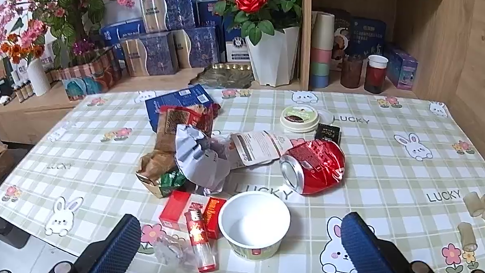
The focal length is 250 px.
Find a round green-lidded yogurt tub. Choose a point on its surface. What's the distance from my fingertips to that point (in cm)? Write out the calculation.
Where the fingertips would meet: pixel (243, 216), depth ≈ 12.9 cm
Round green-lidded yogurt tub: pixel (301, 118), depth ≈ 52.5 cm
Forward = object depth - fingertip depth = 52.5 - 12.9 = 39.6 cm
Right of the fingertips ≈ 12.6 cm
Down from the fingertips ≈ -9.8 cm
Straight-line distance = sqrt(forward^2 + right^2 + down^2) = sqrt(39.6^2 + 12.6^2 + (-9.8)^2) = 42.7 cm
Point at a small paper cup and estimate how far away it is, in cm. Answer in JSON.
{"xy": [253, 221], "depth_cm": 35.5}
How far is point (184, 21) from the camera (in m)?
0.827
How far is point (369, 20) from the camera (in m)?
0.780
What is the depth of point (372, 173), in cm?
41.3
